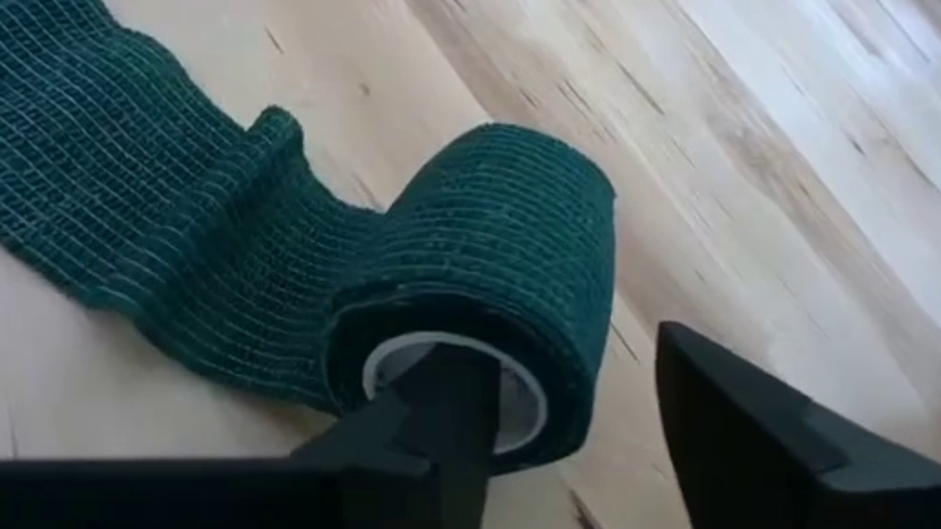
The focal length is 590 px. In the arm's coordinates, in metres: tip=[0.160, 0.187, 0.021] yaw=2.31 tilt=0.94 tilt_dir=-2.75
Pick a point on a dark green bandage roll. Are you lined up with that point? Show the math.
Dark green bandage roll: at (165, 207)
Spot straight below the gripper: (582, 339)
Offset right in the picture ~ -0.077 m
Offset up in the picture ~ 0.025 m
Picture right, in the arm's axes = (cos(yaw), sin(yaw)) = (cos(2.31), sin(2.31)) = (-0.674, 0.739)
Picture up, in the arm's axes = (-sin(yaw), cos(yaw)) = (-0.739, -0.674)
Move = offset right * picture right + offset up * picture up = -0.077 * (-0.674, 0.739) + 0.025 * (-0.739, -0.674) = (0.033, -0.074) m
New position = tip + move = (0.160, 0.187) + (0.033, -0.074) = (0.193, 0.113) m
Length of the move = sqrt(0.033**2 + (-0.074)**2) = 0.081 m
Lined up (within 0.02 m)? 0.081 >= 0.02, so no
